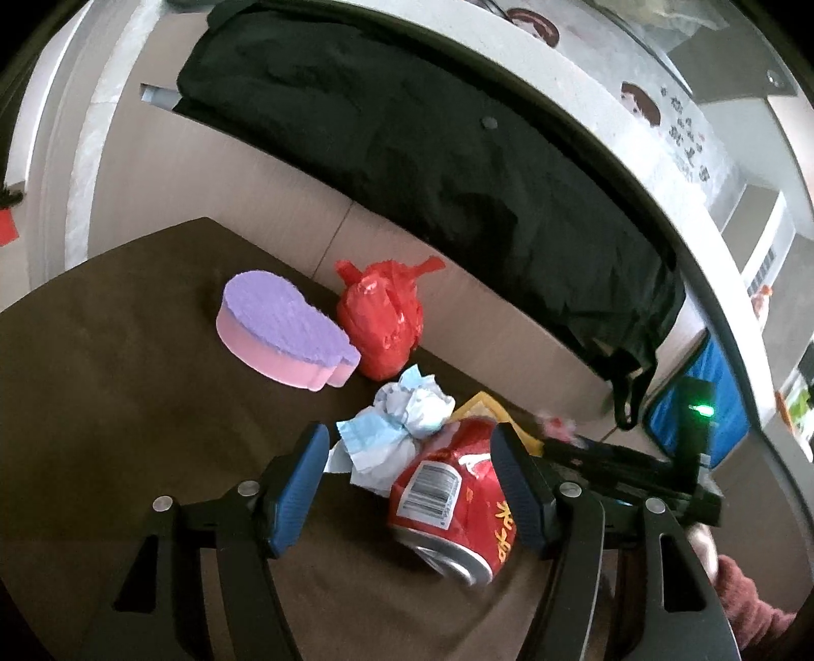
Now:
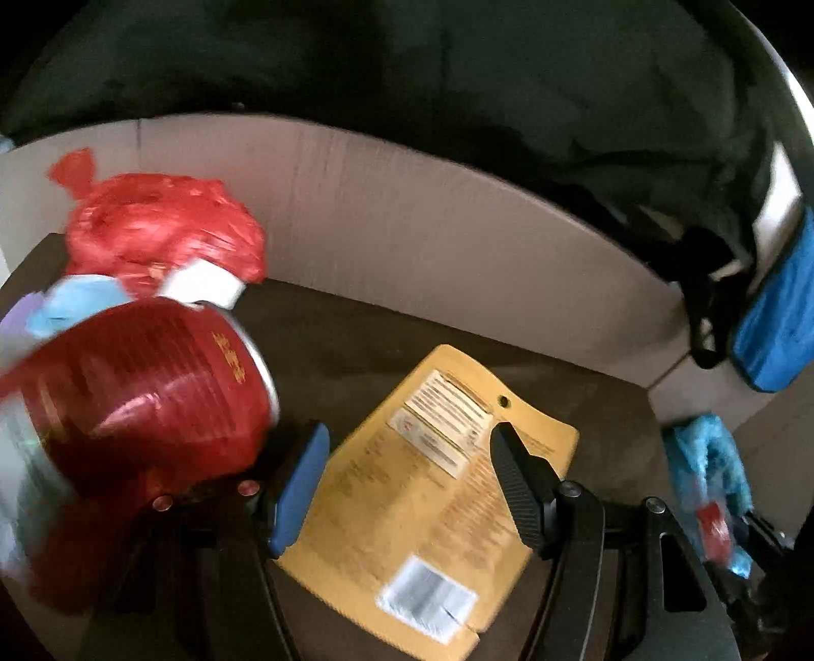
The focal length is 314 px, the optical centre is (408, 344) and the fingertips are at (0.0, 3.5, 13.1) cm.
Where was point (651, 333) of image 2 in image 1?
[593, 410]
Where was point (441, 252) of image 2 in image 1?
[494, 347]
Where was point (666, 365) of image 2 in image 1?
[603, 434]
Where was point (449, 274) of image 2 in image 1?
[494, 358]
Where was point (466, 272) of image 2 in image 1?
[502, 358]
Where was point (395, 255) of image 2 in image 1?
[472, 346]
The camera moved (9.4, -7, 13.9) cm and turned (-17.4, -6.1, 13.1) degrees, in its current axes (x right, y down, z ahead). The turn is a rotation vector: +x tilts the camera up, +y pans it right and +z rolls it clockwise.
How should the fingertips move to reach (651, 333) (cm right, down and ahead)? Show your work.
Same point in image 1: (593, 410)
Lens distortion: too large to triangulate
Depth by eye ≈ 18.3 cm
Right of the camera ≈ 18.2 cm
Down from the camera ≈ -0.8 cm
From the fingertips = (right, down, depth) - fingertips = (18.2, -0.8, 18.3) - (0.0, 3.5, 13.1) = (18.2, -4.3, 5.2) cm
Between the fingers? no
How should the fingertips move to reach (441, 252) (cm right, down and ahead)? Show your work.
Same point in image 1: (494, 347)
Lens distortion: small
Corrected for the turn = (494, 347) rotated by (17.4, 6.1, -13.1) degrees = (524, 222)
Shift in x = 524 - 441 = 83 px
Pixels from centre = 524 - 408 = 116 px
Depth = (focal length × move right - pixels from centre × move ahead) / shift = (314 × 9.4 - 116 × 13.9) / 83 = (2951.6 - 1612.4) / 83 = 1339.2 / 83 = 16.1 cm
Right of the camera ≈ 1.8 cm
Down from the camera ≈ -4.9 cm
From the fingertips = (right, down, depth) - fingertips = (1.8, -4.9, 16.1) - (0.0, 3.5, 13.1) = (1.8, -8.4, 3.0) cm
Between the fingers? no
